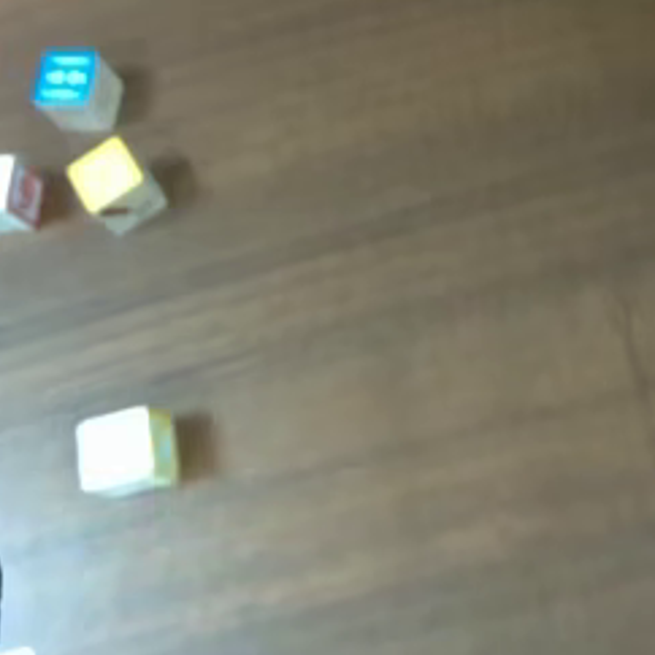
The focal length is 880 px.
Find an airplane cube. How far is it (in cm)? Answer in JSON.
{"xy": [120, 193], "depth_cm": 42.0}
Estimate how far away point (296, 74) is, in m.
0.462
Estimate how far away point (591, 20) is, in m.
0.446
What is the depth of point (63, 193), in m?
0.460
